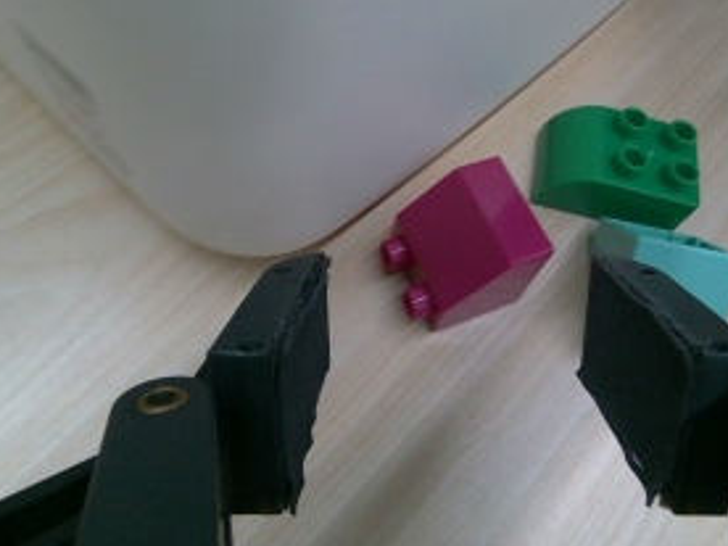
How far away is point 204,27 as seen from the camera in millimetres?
87

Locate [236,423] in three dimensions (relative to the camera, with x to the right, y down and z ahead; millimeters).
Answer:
(-16, 19, 74)

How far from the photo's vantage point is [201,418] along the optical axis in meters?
0.066

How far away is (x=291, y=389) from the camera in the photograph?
7.7 centimetres

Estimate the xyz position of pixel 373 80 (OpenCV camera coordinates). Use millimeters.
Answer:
(2, -39, 115)

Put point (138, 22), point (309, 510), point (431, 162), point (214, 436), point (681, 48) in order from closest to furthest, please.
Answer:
point (214, 436) < point (138, 22) < point (309, 510) < point (431, 162) < point (681, 48)

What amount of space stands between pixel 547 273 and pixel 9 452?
0.490ft

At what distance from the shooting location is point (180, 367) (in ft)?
0.499

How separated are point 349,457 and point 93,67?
102 mm

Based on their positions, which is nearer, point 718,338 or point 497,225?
point 718,338

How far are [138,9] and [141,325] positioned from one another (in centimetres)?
9.2

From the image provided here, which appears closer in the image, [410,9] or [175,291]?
[410,9]

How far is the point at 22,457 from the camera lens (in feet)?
0.461

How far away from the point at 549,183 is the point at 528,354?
5.5 centimetres

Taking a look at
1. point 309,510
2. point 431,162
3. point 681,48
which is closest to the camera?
point 309,510

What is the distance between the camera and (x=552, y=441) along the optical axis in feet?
0.488

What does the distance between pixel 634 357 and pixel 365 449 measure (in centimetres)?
8.1

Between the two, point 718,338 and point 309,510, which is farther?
point 309,510

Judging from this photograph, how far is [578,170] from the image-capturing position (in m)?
0.170

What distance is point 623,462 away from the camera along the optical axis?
14.7 cm

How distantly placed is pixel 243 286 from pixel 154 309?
0.95 inches

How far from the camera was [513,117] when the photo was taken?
200 millimetres

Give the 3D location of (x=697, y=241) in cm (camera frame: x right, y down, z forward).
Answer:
(10.0, -1.0, 16.4)
